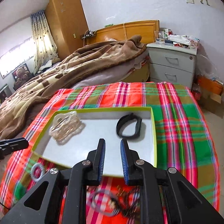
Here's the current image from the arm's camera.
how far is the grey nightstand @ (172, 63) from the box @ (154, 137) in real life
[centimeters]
About 74.1cm.
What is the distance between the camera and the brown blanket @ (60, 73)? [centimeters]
About 80.9cm.
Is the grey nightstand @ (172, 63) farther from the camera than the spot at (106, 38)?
No.
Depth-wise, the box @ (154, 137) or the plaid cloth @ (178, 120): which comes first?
The box.
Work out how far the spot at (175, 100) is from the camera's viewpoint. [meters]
About 0.270m.
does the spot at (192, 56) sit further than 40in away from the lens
No.
